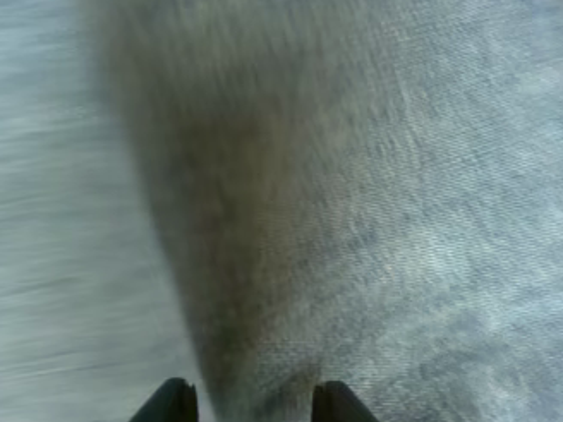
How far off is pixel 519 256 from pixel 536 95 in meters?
0.054

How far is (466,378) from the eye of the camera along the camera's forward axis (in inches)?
7.72

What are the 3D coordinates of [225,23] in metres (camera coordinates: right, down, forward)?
(-0.017, -0.056, 0.165)

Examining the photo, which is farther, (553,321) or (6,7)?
(553,321)

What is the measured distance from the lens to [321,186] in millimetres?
176

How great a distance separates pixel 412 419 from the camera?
19.6 cm

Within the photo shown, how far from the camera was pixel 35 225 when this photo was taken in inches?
6.63

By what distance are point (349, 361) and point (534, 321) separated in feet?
0.220

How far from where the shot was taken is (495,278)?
0.630ft

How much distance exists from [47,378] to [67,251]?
44mm

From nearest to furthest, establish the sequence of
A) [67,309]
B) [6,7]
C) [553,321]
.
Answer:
[6,7] → [67,309] → [553,321]

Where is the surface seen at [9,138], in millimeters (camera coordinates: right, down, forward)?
(-82, -22, 162)

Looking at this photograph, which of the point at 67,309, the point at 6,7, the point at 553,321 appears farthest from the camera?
the point at 553,321

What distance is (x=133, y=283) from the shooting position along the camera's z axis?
17.7 cm

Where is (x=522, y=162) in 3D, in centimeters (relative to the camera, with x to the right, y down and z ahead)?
(7.9, -1.6, 18.7)

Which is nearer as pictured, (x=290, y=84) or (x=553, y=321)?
(x=290, y=84)

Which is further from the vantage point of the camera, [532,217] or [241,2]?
[532,217]

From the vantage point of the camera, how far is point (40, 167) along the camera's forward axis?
0.165 m

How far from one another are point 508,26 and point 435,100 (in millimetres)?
34

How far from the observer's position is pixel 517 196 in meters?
0.188

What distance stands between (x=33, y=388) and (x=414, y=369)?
0.127m

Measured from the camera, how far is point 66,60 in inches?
6.31

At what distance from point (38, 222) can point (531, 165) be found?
0.160m
